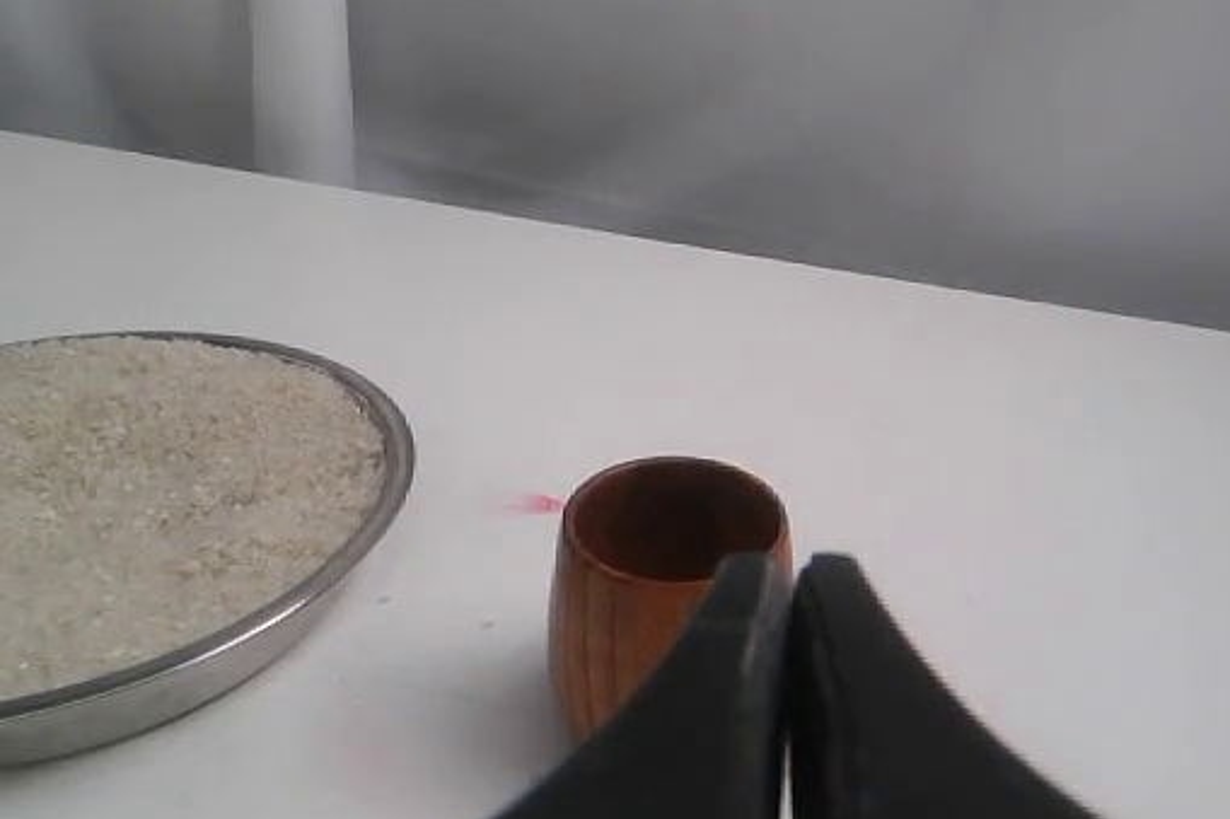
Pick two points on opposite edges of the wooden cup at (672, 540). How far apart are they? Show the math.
Actual size: about 7.9 cm
Opposite edges: (549, 638), (754, 476)
Size in pixels = sqrt((754 - 549)^2 + (638 - 476)^2) = 261 px
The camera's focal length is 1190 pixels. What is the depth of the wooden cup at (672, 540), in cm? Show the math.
Depth = focal length * actual size / size in pixels = 1190 * 7.9 / 261 = 36.0 cm
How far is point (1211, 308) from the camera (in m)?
0.797
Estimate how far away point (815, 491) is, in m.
0.512
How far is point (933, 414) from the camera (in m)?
0.581
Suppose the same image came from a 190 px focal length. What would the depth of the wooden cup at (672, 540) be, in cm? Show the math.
Depth = focal length * actual size / size in pixels = 190 * 7.9 / 261 = 5.8 cm
